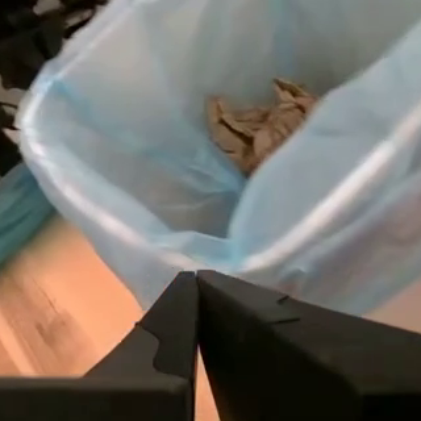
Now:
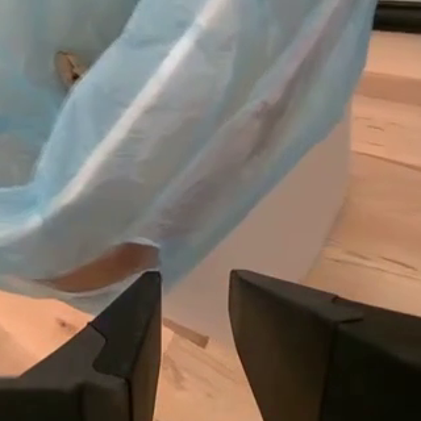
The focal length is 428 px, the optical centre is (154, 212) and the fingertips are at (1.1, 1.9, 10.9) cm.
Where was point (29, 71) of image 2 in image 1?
[186, 111]
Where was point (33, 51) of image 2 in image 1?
[191, 93]
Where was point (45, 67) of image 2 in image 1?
[197, 108]
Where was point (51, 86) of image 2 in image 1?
[198, 125]
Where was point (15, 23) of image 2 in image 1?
[183, 69]
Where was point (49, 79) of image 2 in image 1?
[198, 119]
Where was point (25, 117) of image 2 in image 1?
[176, 151]
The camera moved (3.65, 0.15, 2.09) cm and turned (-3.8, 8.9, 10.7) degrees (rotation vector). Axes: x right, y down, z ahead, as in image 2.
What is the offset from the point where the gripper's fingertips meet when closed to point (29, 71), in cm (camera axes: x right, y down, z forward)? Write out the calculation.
In image 1: (186, 111)
Lens distortion: small
Corrected for the turn = (186, 111) rotated by (3.8, -8.9, -10.7) degrees = (97, 82)
Parallax in x = 97 − 29 = 68 px
Pixels from centre = 97 − 154 = -57 px
Depth = (focal length × move right − pixels from centre × move ahead) ÷ parallax = (428 × 3.65 − (-57) × 2.09) ÷ 68 = (1562.2 − (-119.13)) ÷ 68 = 1681.33 ÷ 68 = 24.7 cm
Right of the camera = (x − centre x) × depth ÷ focal length = (29 − 154) × 24.7 ÷ 428 = -7.2 cm
Down from the camera = (y − centre y) × depth ÷ focal length = (71 − 212) × 24.7 ÷ 428 = -8.1 cm
From the fingertips = (right, down, depth) − fingertips = (-7.2, -8.1, 24.7) − (1.1, 1.9, 10.9) = (-8.3, -10.0, 13.8) cm
Would the fingertips close on that exact spot? no
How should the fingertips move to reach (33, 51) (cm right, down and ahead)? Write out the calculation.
In image 1: (191, 93)
Lens distortion: small
Corrected for the turn = (191, 93) rotated by (3.8, -8.9, -10.7) degrees = (99, 63)
Parallax in x = 99 − 33 = 66 px
Pixels from centre = 99 − 154 = -55 px
Depth = (focal length × move right − pixels from centre × move ahead) ÷ parallax = (428 × 3.65 − (-55) × 2.09) ÷ 66 = (1562.2 − (-114.95)) ÷ 66 = 1677.15 ÷ 66 = 25.4 cm
Right of the camera = (x − centre x) × depth ÷ focal length = (33 − 154) × 25.4 ÷ 428 = -7.2 cm
Down from the camera = (y − centre y) × depth ÷ focal length = (51 − 212) × 25.4 ÷ 428 = -9.6 cm
From the fingertips = (right, down, depth) − fingertips = (-7.2, -9.6, 25.4) − (1.1, 1.9, 10.9) = (-8.3, -11.5, 14.5) cm
Would the fingertips close on that exact spot? no
